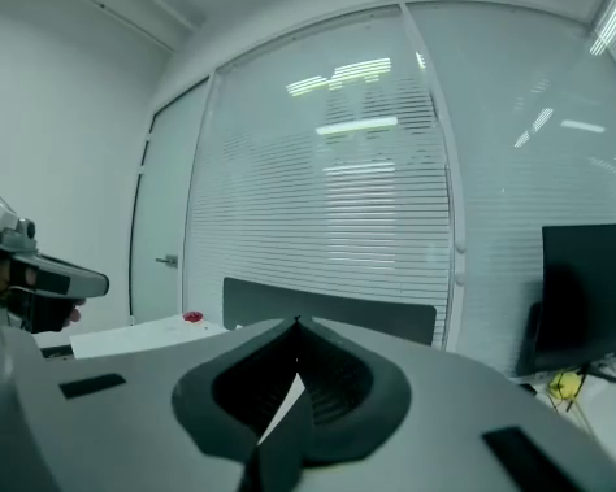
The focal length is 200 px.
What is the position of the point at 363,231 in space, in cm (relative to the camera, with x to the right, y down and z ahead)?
(18.1, -4.5, 63.1)

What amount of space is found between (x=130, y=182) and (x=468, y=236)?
2.260 metres

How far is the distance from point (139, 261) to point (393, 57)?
6.698 feet

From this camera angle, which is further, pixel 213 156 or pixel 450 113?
pixel 213 156

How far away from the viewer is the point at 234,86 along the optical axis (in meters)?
0.897

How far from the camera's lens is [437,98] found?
0.496 metres

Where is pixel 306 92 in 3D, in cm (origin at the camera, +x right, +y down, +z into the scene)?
(-0.5, -67.5, 71.3)

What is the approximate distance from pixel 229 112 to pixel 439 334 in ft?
4.509

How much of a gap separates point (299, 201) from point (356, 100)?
1.527 feet

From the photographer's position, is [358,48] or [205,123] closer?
[358,48]

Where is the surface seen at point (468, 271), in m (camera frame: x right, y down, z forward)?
(0.471, 0.089, 0.494)

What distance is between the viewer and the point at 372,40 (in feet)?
1.913

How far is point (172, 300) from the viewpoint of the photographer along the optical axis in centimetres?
105.6

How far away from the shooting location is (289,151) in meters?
0.744

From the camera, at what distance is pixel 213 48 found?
0.997 metres

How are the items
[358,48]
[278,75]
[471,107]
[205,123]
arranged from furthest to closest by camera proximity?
[205,123] > [278,75] > [358,48] > [471,107]

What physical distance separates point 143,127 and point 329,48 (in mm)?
1828

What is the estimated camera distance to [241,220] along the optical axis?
83.3cm

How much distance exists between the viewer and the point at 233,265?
2.781ft

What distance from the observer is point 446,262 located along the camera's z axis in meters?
0.530

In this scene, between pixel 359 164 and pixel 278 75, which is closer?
pixel 359 164

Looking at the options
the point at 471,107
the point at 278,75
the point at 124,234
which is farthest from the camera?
the point at 124,234

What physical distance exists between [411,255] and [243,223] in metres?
0.662
